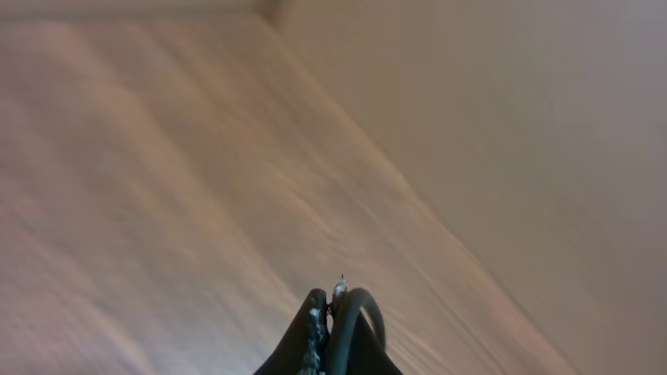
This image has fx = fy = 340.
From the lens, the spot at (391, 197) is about 640 mm away.
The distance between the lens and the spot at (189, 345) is 338 mm.
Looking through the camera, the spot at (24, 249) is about 310 mm away.
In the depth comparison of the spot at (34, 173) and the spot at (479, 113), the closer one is the spot at (34, 173).
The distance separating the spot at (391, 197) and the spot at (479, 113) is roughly 214 mm.
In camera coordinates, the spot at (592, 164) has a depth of 524 mm.
